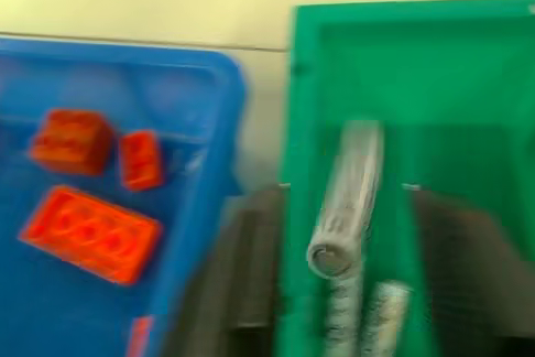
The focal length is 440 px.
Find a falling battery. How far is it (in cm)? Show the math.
Position in the image: (347, 199)
Endpoints: (325, 193), (372, 204)
Size in the image = sqrt((372 - 325)**2 + (204 - 193)**2) = 48 px
Real size ~ 2.1 cm
Depth = focal length * real size / size in the image = 440 * 2.1 / 48 = 19.2 cm
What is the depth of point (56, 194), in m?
0.23
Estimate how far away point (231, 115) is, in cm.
18.3
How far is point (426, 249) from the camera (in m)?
0.08
